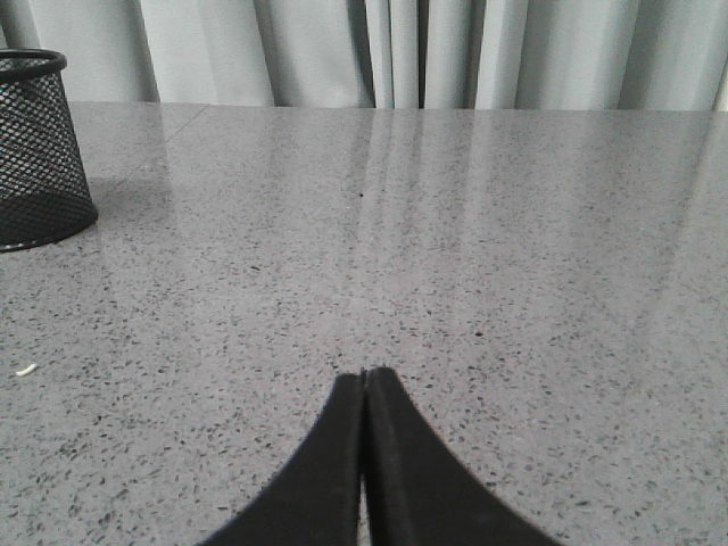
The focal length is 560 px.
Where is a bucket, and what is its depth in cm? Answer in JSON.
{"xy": [40, 148], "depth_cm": 30.6}
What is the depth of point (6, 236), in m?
0.31
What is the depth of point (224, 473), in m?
0.18
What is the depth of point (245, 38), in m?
0.60
